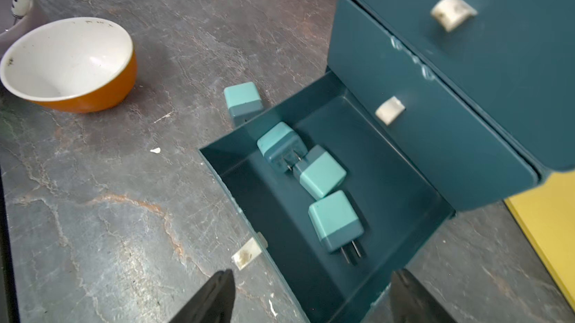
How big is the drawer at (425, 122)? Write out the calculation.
Actual size ≈ 18.1 cm
Opposite edges: (332, 32), (503, 197)
Size in the image = sqrt((503 - 332)^2 + (197 - 32)^2) = 238 px
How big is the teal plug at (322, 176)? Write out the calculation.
Actual size ≈ 4.5 cm
Opposite edges: (304, 157), (334, 189)
Size in the image = sqrt((334 - 304)^2 + (189 - 157)^2) = 44 px
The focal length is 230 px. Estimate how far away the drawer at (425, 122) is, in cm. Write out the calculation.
Depth = focal length * actual size / size in the image = 230 * 18.1 / 238 = 17.5 cm
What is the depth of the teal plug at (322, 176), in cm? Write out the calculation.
Depth = focal length * actual size / size in the image = 230 * 4.5 / 44 = 23.5 cm
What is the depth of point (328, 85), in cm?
28.4
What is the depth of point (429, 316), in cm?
6.8
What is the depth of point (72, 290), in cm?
20.4
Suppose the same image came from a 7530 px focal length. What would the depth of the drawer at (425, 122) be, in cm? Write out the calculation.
Depth = focal length * actual size / size in the image = 7530 * 18.1 / 238 = 572.7 cm
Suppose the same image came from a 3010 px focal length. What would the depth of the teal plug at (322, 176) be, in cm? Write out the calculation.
Depth = focal length * actual size / size in the image = 3010 * 4.5 / 44 = 307.8 cm
